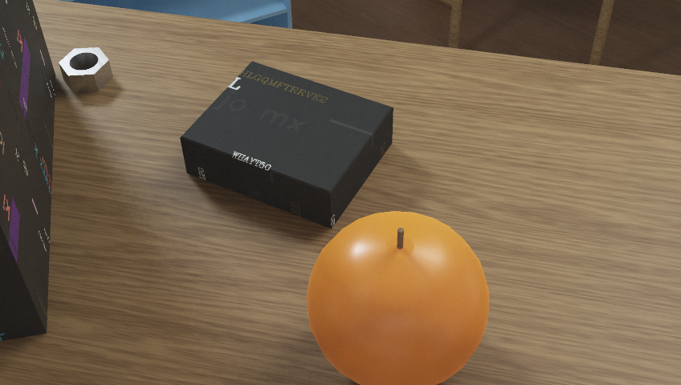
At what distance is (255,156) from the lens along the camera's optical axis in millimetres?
467

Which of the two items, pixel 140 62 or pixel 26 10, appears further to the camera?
pixel 140 62

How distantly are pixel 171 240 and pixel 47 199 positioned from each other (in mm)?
70

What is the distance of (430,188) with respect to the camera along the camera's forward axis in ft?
1.601

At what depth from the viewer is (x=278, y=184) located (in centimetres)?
46.5

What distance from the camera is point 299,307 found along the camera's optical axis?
435 millimetres

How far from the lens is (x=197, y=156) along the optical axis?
0.482m

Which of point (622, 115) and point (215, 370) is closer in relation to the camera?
point (215, 370)

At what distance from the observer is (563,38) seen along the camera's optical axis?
8.632ft

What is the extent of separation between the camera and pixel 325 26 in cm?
269.1

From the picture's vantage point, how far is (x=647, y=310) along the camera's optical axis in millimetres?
431

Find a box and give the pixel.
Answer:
(289, 143)

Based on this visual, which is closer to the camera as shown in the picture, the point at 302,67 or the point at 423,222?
the point at 423,222

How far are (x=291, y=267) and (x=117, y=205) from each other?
0.102 metres

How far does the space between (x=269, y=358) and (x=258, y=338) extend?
0.49 inches

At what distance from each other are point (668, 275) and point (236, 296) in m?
0.209

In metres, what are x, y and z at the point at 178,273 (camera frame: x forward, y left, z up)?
(0.450, 0.079, -0.040)

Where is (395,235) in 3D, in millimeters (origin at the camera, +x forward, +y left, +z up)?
(371, -22, -17)
